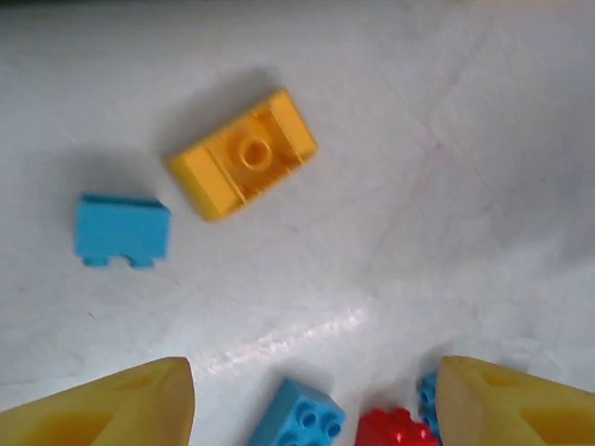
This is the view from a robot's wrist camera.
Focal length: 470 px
[request] If you tore the picture into two strips with a vertical tear separating the yellow-orange brick seen at x=243, y=153 from the small blue brick seen at x=122, y=230, which strip would the yellow-orange brick seen at x=243, y=153 be on, the left or right strip?
(A) right (B) left
[reply] A
[request] If I poke the small blue brick seen at x=122, y=230 on its right side, will it slide toward the centre of the photo?
(A) no (B) yes
[reply] A
[request] Which of the small blue brick seen at x=122, y=230 or the yellow-orange brick seen at x=243, y=153 has the larger y coordinate if y increases downward in the image?
(A) the small blue brick (B) the yellow-orange brick
[reply] A
